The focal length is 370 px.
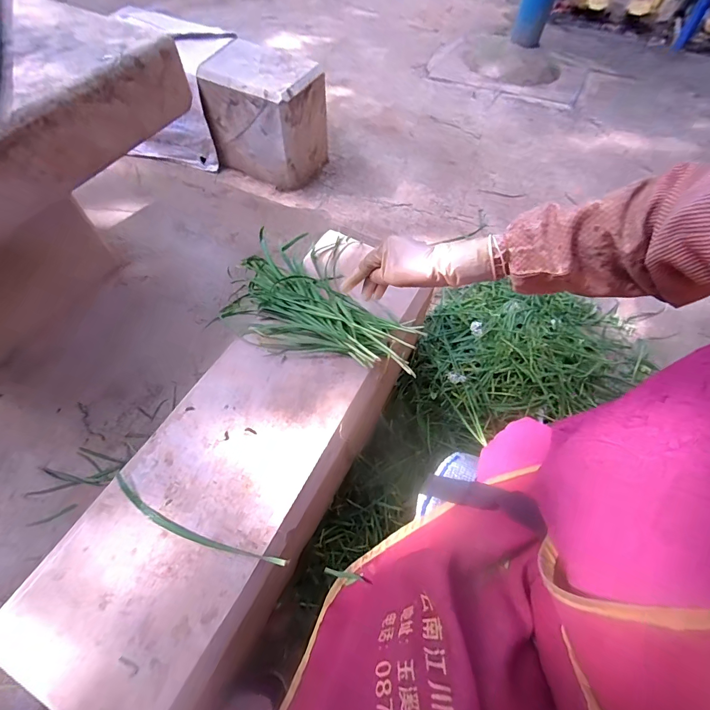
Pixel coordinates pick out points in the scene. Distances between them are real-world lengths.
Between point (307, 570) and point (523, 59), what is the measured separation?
2659 millimetres

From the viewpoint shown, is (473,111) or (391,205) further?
(473,111)

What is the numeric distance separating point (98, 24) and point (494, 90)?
1.902 metres

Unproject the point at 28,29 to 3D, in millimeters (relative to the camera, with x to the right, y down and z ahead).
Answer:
(-582, -581, 666)

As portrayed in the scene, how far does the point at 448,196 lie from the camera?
54.41 inches

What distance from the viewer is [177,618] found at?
17.01 inches

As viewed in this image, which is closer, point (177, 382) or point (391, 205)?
point (177, 382)

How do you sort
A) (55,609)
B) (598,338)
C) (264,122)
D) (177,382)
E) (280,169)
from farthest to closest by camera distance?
(280,169) > (264,122) > (598,338) > (177,382) > (55,609)

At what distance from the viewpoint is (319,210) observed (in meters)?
1.290

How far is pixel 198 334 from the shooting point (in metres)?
0.965

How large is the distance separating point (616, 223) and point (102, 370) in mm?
1019

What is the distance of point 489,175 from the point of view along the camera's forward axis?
1.452m

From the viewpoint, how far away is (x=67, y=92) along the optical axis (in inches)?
22.49

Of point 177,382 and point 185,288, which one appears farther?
point 185,288

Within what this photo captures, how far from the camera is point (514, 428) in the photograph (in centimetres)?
47.0

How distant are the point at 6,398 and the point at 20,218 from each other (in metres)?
0.466

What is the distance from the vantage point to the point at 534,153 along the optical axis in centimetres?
152.6

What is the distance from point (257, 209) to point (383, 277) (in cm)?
97.5

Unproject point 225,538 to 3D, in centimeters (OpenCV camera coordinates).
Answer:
(-16.5, 23.3, 47.3)

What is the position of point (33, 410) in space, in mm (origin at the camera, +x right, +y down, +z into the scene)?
(-720, 125, 834)

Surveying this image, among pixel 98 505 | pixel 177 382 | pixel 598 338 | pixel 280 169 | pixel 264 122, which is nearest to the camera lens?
pixel 98 505

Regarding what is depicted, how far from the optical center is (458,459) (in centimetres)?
54.7

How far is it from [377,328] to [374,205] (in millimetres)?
856
